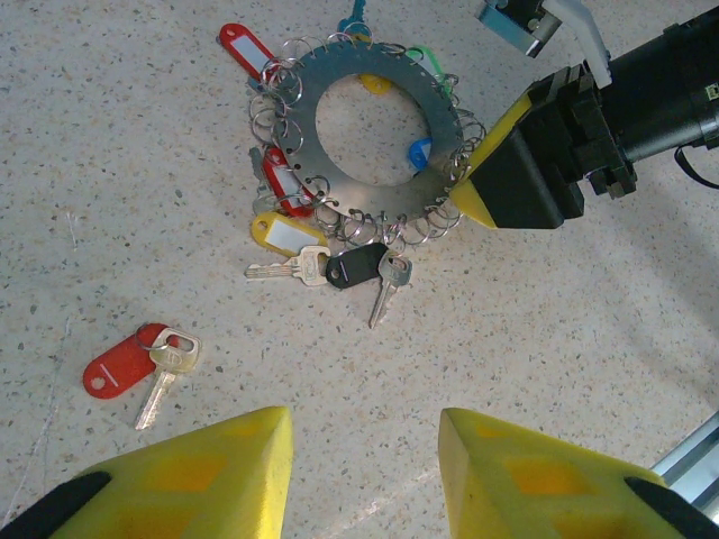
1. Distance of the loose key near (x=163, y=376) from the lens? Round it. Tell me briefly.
0.23 metres or so.
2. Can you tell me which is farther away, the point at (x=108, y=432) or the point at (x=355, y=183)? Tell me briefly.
The point at (x=355, y=183).
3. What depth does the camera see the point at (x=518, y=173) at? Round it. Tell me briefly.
Roughly 0.23 metres from the viewpoint.
